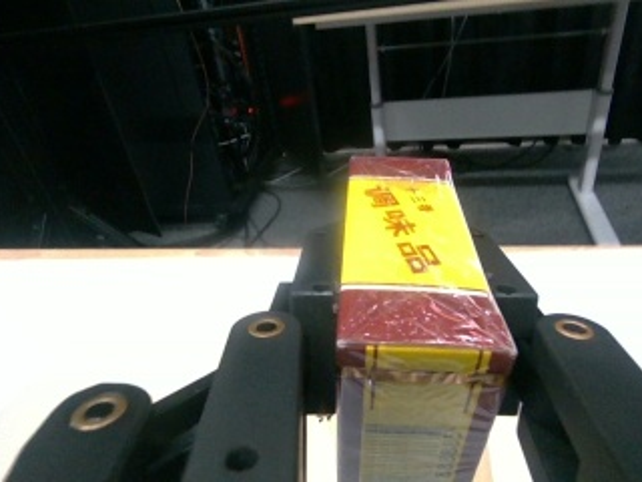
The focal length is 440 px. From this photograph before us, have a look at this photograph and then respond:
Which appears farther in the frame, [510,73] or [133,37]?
[510,73]

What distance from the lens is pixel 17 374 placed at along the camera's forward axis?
33.0 cm

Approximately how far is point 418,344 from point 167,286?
368 mm

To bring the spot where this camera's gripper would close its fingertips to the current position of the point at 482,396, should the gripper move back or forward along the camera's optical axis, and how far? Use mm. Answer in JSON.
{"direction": "back", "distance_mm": 47}

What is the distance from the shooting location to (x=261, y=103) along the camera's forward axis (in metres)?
2.105

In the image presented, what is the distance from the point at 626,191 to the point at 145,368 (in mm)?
1957

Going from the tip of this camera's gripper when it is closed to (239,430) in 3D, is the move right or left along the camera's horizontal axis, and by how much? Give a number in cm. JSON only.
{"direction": "left", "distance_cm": 2.6}

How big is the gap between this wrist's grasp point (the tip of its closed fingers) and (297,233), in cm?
163.1

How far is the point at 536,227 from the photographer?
157.0 cm

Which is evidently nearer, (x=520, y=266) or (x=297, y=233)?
(x=520, y=266)

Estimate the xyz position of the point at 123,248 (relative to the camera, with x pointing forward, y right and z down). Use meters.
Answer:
(1.552, -0.679, 0.024)

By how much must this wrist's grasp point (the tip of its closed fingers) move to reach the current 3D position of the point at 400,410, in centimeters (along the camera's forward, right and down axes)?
(-4.4, -0.4, 2.0)

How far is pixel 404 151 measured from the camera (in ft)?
6.916

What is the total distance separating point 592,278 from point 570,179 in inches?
66.92

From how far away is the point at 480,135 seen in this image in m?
1.626

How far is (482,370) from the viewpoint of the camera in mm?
62

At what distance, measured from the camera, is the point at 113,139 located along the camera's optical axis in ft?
4.329

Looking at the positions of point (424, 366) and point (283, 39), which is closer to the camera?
point (424, 366)

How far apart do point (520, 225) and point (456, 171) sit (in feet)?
1.686

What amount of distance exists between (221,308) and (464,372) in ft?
1.037

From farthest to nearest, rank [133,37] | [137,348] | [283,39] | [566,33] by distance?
[283,39] → [566,33] → [133,37] → [137,348]

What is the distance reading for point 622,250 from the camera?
13.41 inches

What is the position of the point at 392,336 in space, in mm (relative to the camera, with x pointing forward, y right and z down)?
(62, 10, 14)

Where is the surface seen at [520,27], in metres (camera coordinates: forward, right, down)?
(1.557, 0.740, -0.791)

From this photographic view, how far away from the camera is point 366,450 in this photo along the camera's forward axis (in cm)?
7.5

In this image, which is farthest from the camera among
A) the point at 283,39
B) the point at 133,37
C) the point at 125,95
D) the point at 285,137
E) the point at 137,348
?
the point at 285,137

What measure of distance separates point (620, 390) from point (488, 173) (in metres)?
2.079
